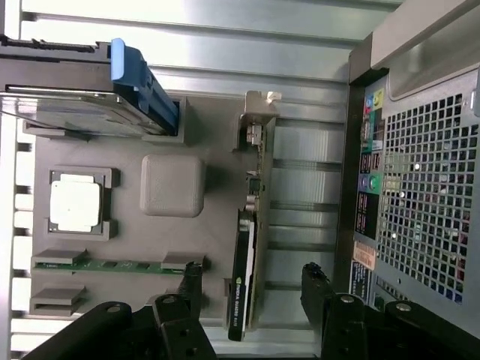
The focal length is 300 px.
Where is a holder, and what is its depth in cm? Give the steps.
Pixel: (172, 187)
Edges: (140, 184), (204, 187)
Span in the image = √((204 − 140)² + (187 − 184)²) = 64 px
Physical span ≈ 2.9 cm
Distance from the camera = focal length × physical span / span in the image = 300 × 2.9 / 64 = 13.6 cm
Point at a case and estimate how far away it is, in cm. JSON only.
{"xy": [427, 187], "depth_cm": 18.1}
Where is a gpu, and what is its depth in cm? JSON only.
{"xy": [253, 217], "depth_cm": 20.8}
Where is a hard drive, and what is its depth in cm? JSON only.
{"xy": [74, 108], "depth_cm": 15.0}
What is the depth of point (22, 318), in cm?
28.0
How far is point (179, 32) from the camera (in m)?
0.28
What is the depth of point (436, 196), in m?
0.17
